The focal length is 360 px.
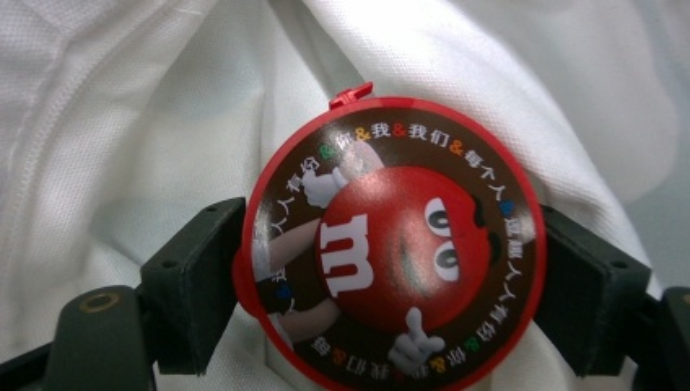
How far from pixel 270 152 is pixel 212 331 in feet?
0.273

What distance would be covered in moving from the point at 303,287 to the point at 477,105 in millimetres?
60

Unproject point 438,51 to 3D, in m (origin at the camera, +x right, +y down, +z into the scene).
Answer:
(0.025, -0.038, 0.092)

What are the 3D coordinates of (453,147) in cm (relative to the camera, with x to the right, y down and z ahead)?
(2.0, -0.9, 6.4)

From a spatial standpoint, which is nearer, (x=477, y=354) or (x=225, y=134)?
(x=477, y=354)

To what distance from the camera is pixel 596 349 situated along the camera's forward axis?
6.2 cm

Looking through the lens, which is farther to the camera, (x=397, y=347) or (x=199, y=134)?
(x=199, y=134)

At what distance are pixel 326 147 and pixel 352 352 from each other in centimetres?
3.6

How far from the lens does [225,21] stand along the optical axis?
130 millimetres

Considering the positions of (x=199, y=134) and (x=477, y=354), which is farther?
(x=199, y=134)

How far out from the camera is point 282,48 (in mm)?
150

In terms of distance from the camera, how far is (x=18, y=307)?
9.4cm

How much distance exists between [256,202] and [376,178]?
2.2 centimetres

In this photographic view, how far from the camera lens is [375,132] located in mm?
64

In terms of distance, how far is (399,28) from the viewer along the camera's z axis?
0.319ft

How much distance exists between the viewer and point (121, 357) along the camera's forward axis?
49 millimetres

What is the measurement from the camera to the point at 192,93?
0.131 m
